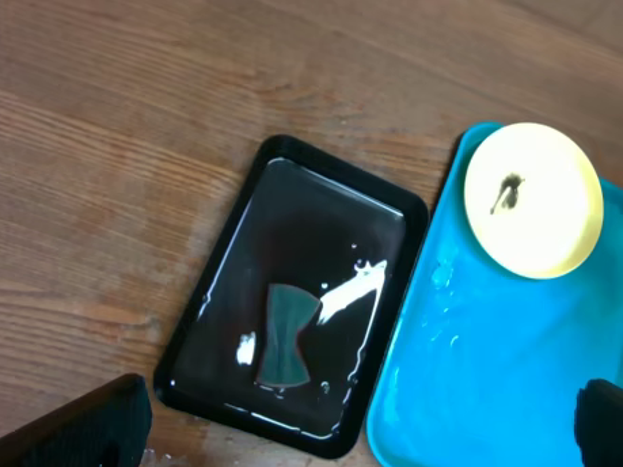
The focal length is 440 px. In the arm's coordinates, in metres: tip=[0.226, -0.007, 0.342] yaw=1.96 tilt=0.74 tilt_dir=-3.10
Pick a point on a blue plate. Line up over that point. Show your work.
Blue plate: at (505, 338)
Going straight down, the gripper lands at: (253, 355)
Error right in the picture ≈ 0.275 m
Error up in the picture ≈ 0.020 m
Picture right, in the arm's axes = (cos(yaw), sin(yaw)) = (cos(1.96), sin(1.96)) = (-0.379, 0.925)
Picture up, in the arm's axes = (-sin(yaw), cos(yaw)) = (-0.925, -0.379)
Move = error right × picture right + error up × picture up = 0.275 × (-0.379, 0.925) + 0.020 × (-0.925, -0.379) = (-0.123, 0.247) m
Target = tip + move = (0.226, -0.007) + (-0.123, 0.247) = (0.103, 0.240) m
Length of the move = √((-0.123)² + 0.247²) = 0.276 m
Lined up before the move (within 0.02 m)? 0.276 ≥ 0.02, so no
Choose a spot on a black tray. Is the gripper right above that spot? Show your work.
Black tray: at (322, 221)
Going straight down, the gripper lands at: (253, 355)
Error right in the picture ≈ 0.061 m
Error up in the picture ≈ 0.137 m
Picture right, in the arm's axes = (cos(yaw), sin(yaw)) = (cos(1.96), sin(1.96)) = (-0.379, 0.925)
Picture up, in the arm's axes = (-sin(yaw), cos(yaw)) = (-0.925, -0.379)
Move = error right × picture right + error up × picture up = 0.061 × (-0.379, 0.925) + 0.137 × (-0.925, -0.379) = (-0.150, 0.005) m
Target = tip + move = (0.226, -0.007) + (-0.150, 0.005) = (0.076, -0.002) m
Length of the move = √((-0.150)² + 0.005²) = 0.150 m
Lined up (within 0.02 m)? 0.150 ≥ 0.02, so no
